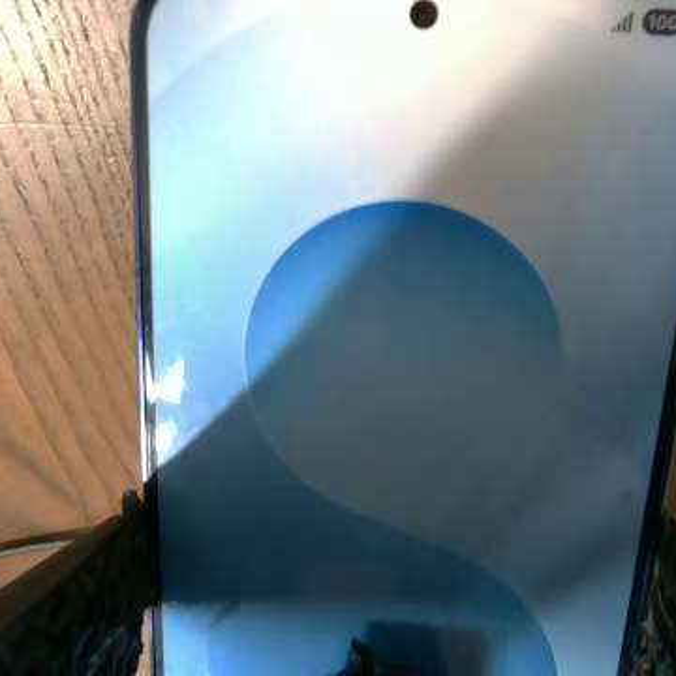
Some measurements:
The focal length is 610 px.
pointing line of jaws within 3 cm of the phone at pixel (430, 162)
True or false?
False
